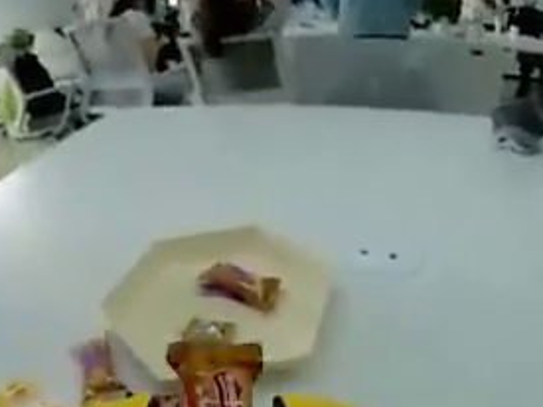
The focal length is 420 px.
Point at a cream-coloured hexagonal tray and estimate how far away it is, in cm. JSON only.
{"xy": [156, 297], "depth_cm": 41.2}
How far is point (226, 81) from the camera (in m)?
1.867
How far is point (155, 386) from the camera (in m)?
0.312
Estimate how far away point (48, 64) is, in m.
3.055
